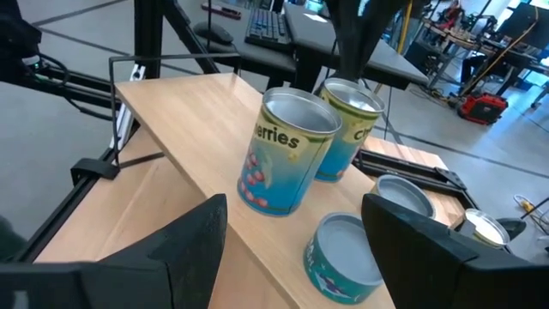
> Tell me which of the spot at pixel [240, 285] and the spot at pixel [45, 142] sits nearer to the lens.
The spot at pixel [240, 285].
> Tell me the distance from the camera to the spot at pixel [516, 180].
2.96 m.
> If you stretched a string from the spot at pixel [240, 285] straight to the spot at pixel [45, 142], how long would it be?
1.62 m.
> How far is the spot at pixel [122, 125] from where the picture was taken?
0.47 m.
> What is the distance between the spot at pixel [516, 180] and the spot at pixel [443, 117], measured point to point?
1.25 m.
